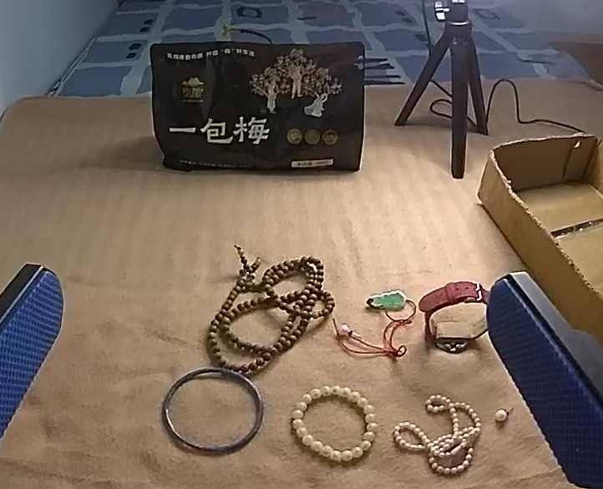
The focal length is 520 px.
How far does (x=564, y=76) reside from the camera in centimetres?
82.3

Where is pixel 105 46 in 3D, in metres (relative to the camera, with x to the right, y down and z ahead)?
(-0.401, -0.392, 0.937)

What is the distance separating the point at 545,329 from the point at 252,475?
279mm

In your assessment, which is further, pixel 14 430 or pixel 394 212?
pixel 394 212

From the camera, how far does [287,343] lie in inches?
15.77

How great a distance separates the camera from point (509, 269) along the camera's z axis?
18.15 inches

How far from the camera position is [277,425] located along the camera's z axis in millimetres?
352

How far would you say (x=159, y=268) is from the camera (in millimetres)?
462

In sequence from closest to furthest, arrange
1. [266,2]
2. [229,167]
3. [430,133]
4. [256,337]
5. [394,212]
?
[256,337], [394,212], [229,167], [430,133], [266,2]

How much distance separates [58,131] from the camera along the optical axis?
2.071 feet

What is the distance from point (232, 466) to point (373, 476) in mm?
93

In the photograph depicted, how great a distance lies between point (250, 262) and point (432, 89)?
1.471 ft

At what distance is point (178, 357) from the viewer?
0.391 meters

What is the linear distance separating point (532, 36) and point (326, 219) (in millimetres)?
798

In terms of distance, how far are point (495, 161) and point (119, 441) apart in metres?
0.414

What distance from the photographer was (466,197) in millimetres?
549

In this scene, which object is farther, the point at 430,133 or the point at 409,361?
the point at 430,133

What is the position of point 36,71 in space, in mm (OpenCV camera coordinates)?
(-441, -270, 737)

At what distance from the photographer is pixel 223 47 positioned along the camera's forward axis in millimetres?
508

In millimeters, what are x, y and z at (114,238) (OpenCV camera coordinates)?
(-184, -1, 488)

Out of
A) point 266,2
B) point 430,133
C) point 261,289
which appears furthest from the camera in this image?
point 266,2

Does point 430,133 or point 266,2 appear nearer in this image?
point 430,133

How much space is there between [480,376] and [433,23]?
2.929 feet
